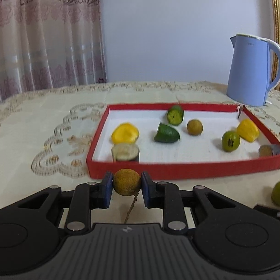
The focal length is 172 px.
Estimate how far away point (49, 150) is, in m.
0.286
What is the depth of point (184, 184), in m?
0.207
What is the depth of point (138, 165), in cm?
20.0
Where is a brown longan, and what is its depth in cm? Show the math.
Pixel: (126, 181)
Edge pixels: (126, 168), (126, 196)
Size in pixels = 196 - 168 = 28 px
Real size ≈ 2.3 cm
Distance = focal length × real size / size in pixels = 172 × 2.3 / 28 = 14.1 cm
